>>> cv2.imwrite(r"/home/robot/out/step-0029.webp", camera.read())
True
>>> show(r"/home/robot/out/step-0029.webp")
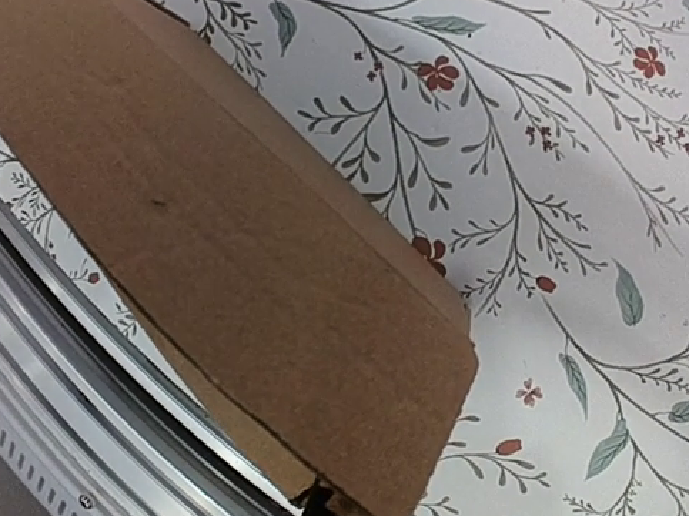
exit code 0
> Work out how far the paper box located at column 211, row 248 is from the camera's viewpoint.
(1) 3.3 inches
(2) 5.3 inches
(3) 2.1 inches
(1) 3.3 inches
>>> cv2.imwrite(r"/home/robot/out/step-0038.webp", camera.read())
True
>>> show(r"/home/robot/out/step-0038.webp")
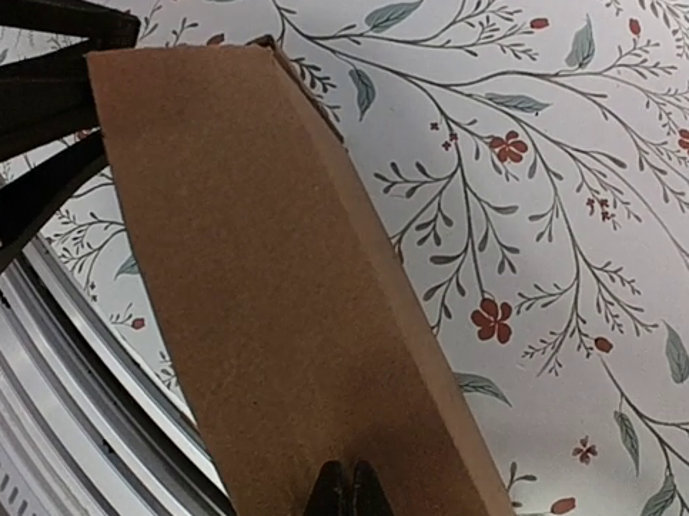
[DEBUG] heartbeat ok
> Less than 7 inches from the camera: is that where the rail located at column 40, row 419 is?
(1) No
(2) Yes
(1) No
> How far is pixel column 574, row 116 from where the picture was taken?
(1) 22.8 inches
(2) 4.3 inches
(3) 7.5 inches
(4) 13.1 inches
(3) 7.5 inches
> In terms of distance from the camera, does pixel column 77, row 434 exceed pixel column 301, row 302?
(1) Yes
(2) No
(1) Yes
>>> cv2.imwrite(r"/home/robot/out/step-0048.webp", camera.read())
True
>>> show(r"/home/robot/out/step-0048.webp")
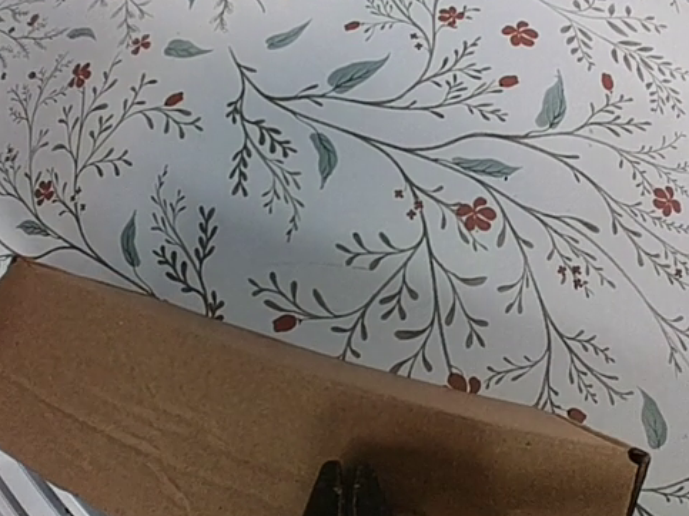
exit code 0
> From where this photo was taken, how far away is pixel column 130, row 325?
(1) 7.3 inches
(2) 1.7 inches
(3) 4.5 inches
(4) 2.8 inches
(3) 4.5 inches
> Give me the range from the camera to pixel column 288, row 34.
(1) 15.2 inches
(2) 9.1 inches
(2) 9.1 inches
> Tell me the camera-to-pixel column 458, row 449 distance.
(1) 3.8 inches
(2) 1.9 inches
(1) 3.8 inches
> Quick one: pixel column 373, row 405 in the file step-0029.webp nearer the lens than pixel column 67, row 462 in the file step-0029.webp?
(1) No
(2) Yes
(2) Yes
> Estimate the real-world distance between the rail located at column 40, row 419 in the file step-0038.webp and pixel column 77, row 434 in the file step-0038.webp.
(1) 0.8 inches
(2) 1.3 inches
(2) 1.3 inches
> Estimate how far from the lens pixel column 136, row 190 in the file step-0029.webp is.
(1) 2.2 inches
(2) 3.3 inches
(2) 3.3 inches
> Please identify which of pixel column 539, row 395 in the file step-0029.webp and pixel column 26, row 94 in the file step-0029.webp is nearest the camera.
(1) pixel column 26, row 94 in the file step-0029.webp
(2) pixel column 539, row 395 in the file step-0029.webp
(1) pixel column 26, row 94 in the file step-0029.webp
